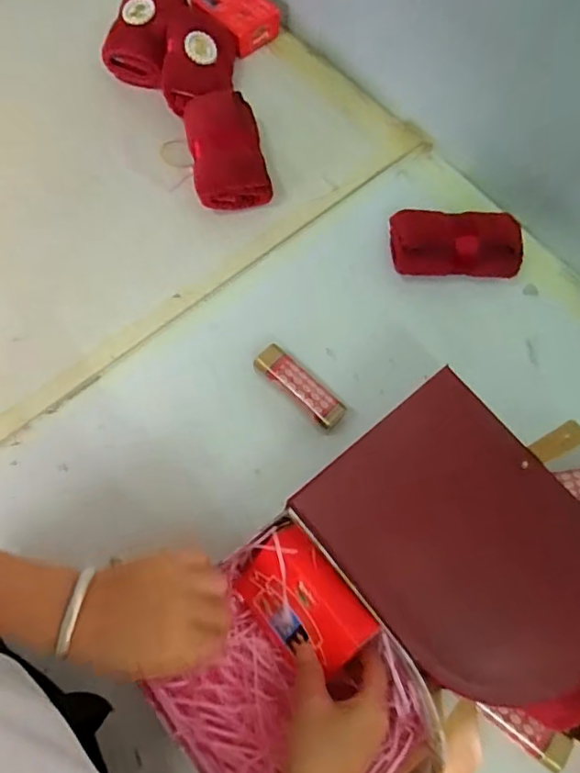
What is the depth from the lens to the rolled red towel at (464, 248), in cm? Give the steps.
Edges: (389, 241), (523, 245)
Physical size across the line of sight: about 15.0 cm
Size in pixels = sqrt((523 - 389)^2 + (245 - 241)^2) = 134 px
Focal length: about 520 px
Depth = focal length * physical size / size in pixels = 520 * 15.0 / 134 = 58.2 cm
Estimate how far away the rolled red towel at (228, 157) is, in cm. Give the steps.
Edges: (214, 92), (238, 211)
Physical size across the line of sight: about 14.5 cm
Size in pixels = sqrt((238 - 214)^2 + (211 - 92)^2) = 121 px
Depth = focal length * physical size / size in pixels = 520 * 14.5 / 121 = 62.3 cm
